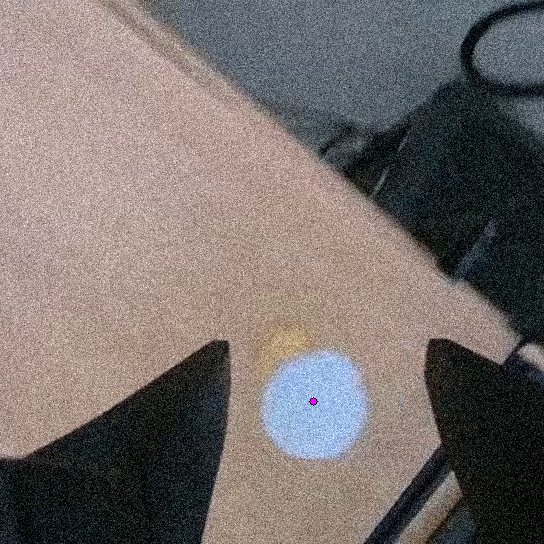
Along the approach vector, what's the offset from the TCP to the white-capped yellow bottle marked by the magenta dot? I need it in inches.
0.3 inches

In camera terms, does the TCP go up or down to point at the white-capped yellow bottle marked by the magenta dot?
Down

